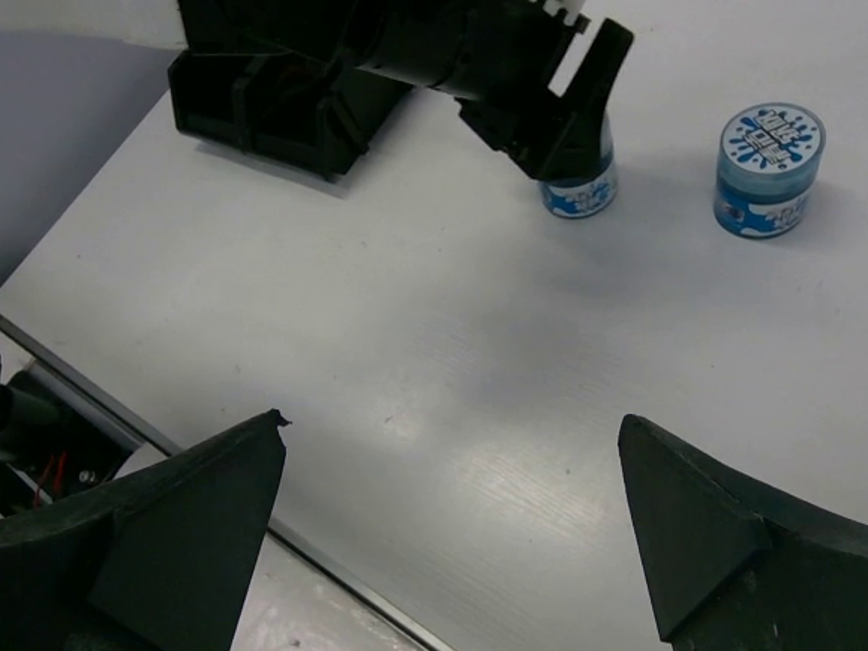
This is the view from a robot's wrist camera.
### fingers to the round blue-splash tin at (774, 143) how far
I need it in millimetres. Roughly is fine.
346 millimeters

